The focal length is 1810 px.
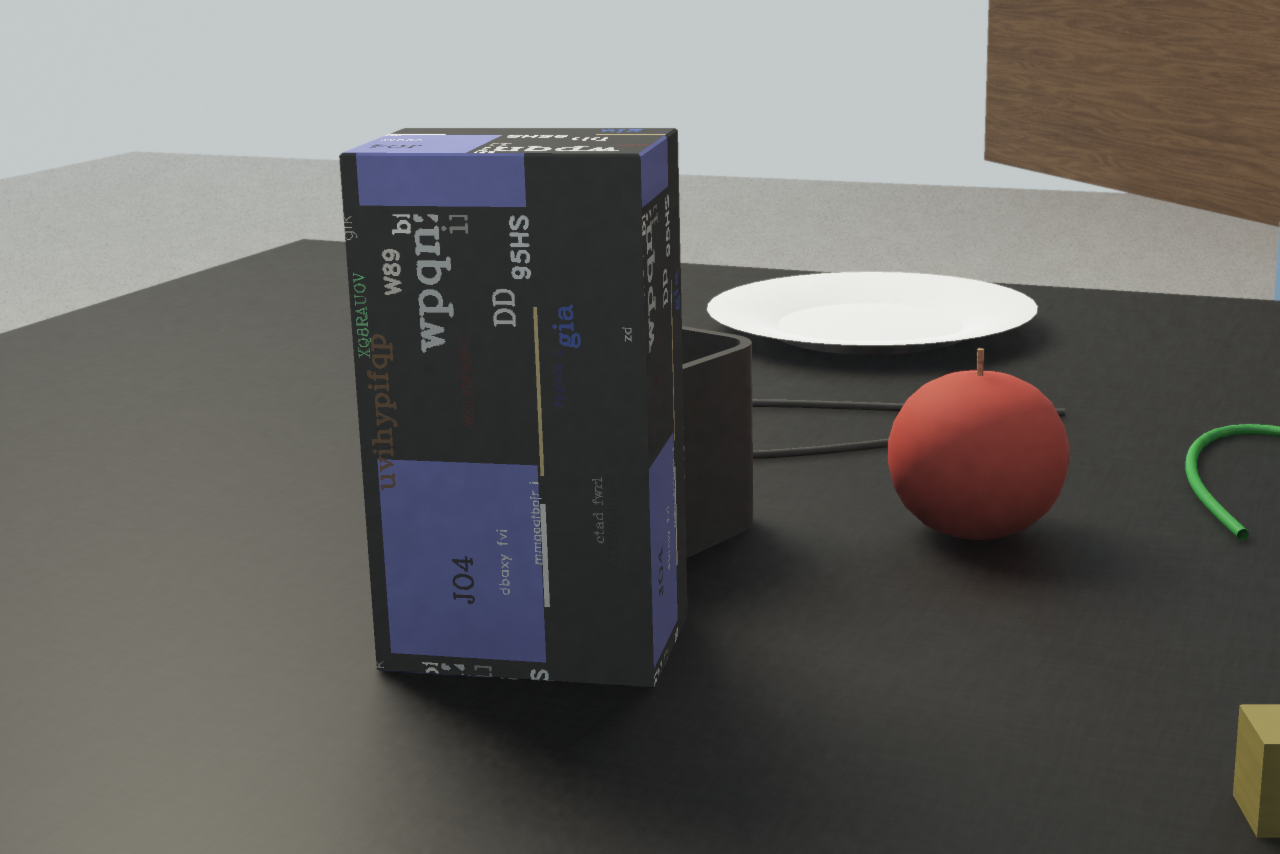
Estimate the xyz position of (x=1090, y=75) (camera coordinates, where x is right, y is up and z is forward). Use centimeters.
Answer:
(134.3, 104.8, 539.4)

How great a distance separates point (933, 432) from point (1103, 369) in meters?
0.29

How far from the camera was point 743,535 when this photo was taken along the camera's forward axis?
707 mm

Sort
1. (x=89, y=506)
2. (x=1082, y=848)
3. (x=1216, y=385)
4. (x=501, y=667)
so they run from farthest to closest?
(x=1216, y=385) → (x=89, y=506) → (x=501, y=667) → (x=1082, y=848)

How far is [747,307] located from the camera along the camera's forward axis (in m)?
1.04

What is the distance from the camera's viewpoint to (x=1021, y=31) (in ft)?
18.68

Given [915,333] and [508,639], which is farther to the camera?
[915,333]

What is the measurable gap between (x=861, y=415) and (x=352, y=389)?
0.26 metres

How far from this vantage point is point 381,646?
1.933 ft

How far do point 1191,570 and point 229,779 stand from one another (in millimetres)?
351

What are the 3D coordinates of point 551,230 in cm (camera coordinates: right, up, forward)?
(-2.6, 5.8, 53.7)

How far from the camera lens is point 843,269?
435.3 cm

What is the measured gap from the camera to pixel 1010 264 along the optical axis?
435.8 centimetres

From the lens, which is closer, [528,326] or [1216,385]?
[528,326]

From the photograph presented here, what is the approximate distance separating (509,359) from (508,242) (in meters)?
0.04

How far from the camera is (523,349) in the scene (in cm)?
55.0

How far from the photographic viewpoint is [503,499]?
0.56 m

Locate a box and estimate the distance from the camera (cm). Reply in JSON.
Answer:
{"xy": [520, 399], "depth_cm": 55.5}
